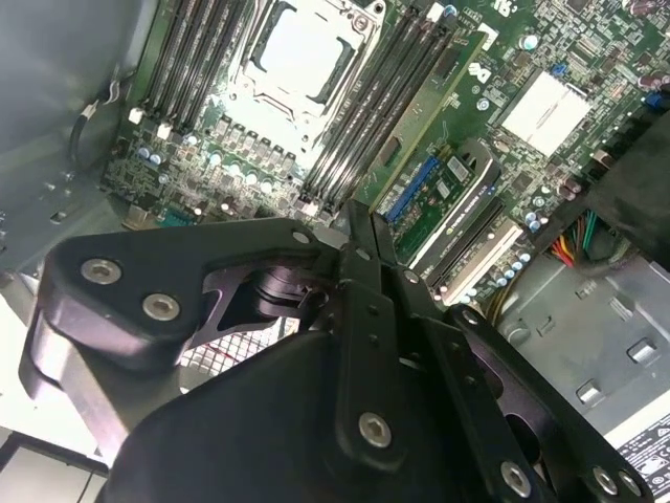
1. From the camera's point of view, how much farther is the surface at [117, 37] than the surface at [280, 423]? A rough figure will do.
Around 0.18 m.
2. Compare the depth of the surface at [660, 350] and the surface at [536, 49]. Which is farther?
The surface at [536, 49].
3. Compute the depth of the surface at [360, 139] in camera coordinates. A rough figure will do.
Around 0.29 m.
4. Between the surface at [219, 414] and the surface at [360, 139], what's the distance? A rough figure will do.
Around 0.26 m.
5. What's the camera's distance to the surface at [79, 208]? A rough figure will do.
Around 0.25 m.
6. Tell me the distance between the surface at [660, 350] and the surface at [280, 423]. A rough figure will do.
Around 0.24 m.
